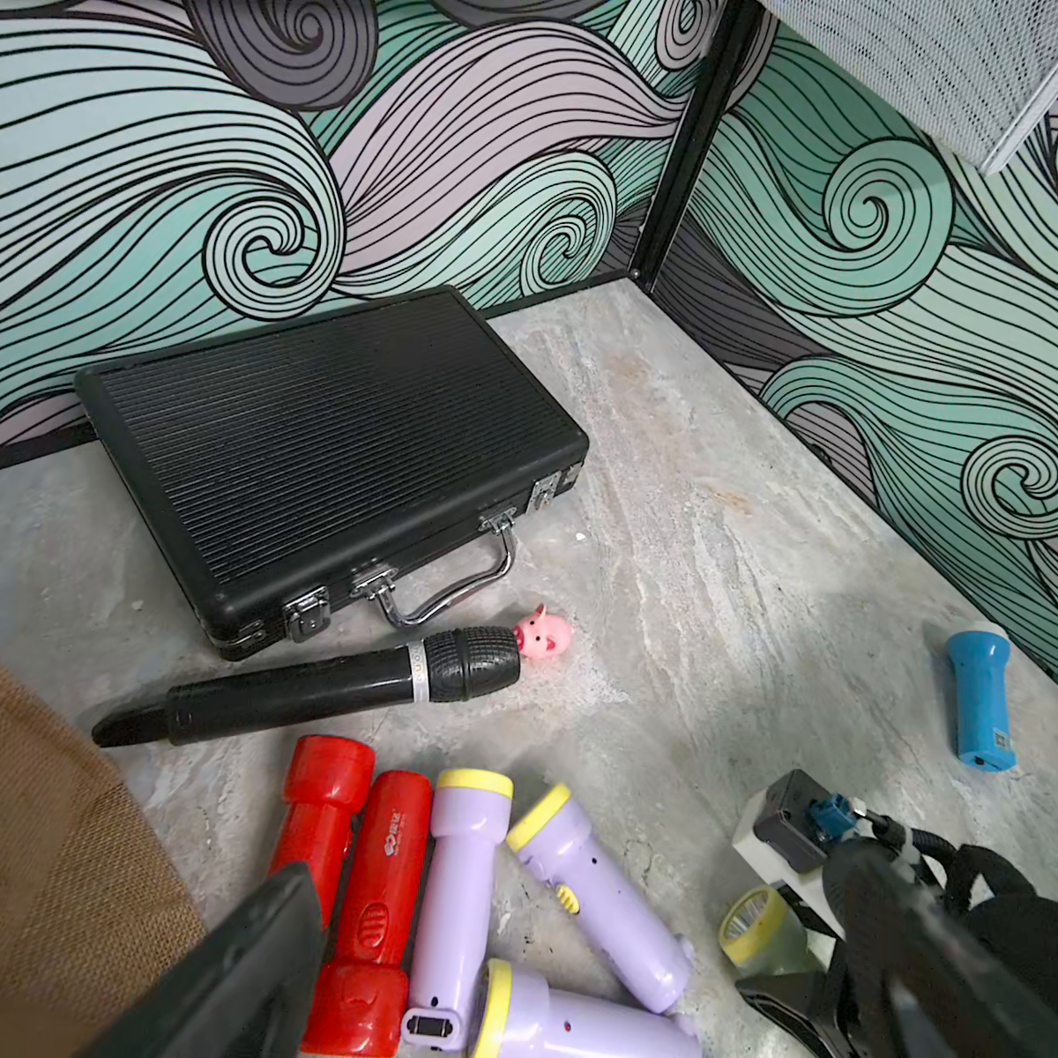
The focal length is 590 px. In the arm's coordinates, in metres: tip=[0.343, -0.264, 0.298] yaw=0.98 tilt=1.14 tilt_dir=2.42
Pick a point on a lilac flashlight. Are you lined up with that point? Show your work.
Lilac flashlight: at (552, 839)
Spot straight below the gripper: (443, 975)
Error right in the picture ≈ 0.051 m
Error up in the picture ≈ 0.060 m
Picture right, in the arm's axes = (cos(yaw), sin(yaw)) = (cos(0.98), sin(0.98)) = (0.557, 0.830)
Picture up, in the arm's axes = (-sin(yaw), cos(yaw)) = (-0.830, 0.557)
Move = error right × picture right + error up × picture up = 0.051 × (0.557, 0.830) + 0.060 × (-0.830, 0.557) = (-0.021, 0.076) m
Goal = tip + move = (0.343, -0.264) + (-0.021, 0.076) = (0.322, -0.188) m
Length of the move = √((-0.021)² + 0.076²) = 0.079 m
Lined up (within 0.02 m)? 0.079 ≥ 0.02, so no
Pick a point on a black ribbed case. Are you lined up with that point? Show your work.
Black ribbed case: at (317, 450)
Spot straight below the gripper: (443, 975)
Error right in the picture ≈ -0.124 m
Error up in the picture ≈ 0.272 m
Picture right, in the arm's axes = (cos(yaw), sin(yaw)) = (cos(0.98), sin(0.98)) = (0.557, 0.830)
Picture up, in the arm's axes = (-sin(yaw), cos(yaw)) = (-0.830, 0.557)
Move = error right × picture right + error up × picture up = -0.124 × (0.557, 0.830) + 0.272 × (-0.830, 0.557) = (-0.295, 0.049) m
Goal = tip + move = (0.343, -0.264) + (-0.295, 0.049) = (0.048, -0.215) m
Length of the move = √((-0.295)² + 0.049²) = 0.299 m
Lined up (within 0.02 m)? 0.299 ≥ 0.02, so no
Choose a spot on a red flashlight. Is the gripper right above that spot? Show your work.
Red flashlight: at (329, 777)
Spot straight below the gripper: (443, 975)
Error right in the picture ≈ -0.073 m
Error up in the picture ≈ 0.082 m
Picture right, in the arm's axes = (cos(yaw), sin(yaw)) = (cos(0.98), sin(0.98)) = (0.557, 0.830)
Picture up, in the arm's axes = (-sin(yaw), cos(yaw)) = (-0.830, 0.557)
Move = error right × picture right + error up × picture up = -0.073 × (0.557, 0.830) + 0.082 × (-0.830, 0.557) = (-0.109, -0.015) m
Goal = tip + move = (0.343, -0.264) + (-0.109, -0.015) = (0.234, -0.279) m
Length of the move = √((-0.109)² + (-0.015)²) = 0.110 m
Lined up (within 0.02 m)? 0.110 ≥ 0.02, so no
